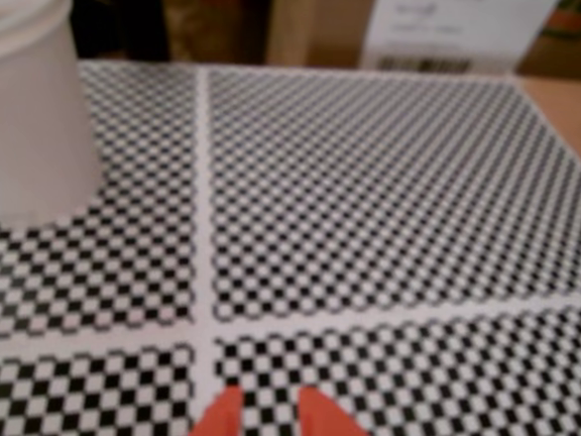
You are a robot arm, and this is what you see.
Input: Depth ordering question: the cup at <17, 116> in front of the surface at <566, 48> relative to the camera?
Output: Yes
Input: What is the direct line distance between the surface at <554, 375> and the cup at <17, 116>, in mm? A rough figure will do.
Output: 250 millimeters
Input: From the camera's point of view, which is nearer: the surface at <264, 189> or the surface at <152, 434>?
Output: The surface at <152, 434>
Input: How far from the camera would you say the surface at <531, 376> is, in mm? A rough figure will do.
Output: 162 millimeters
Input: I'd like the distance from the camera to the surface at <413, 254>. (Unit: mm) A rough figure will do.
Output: 192 millimeters
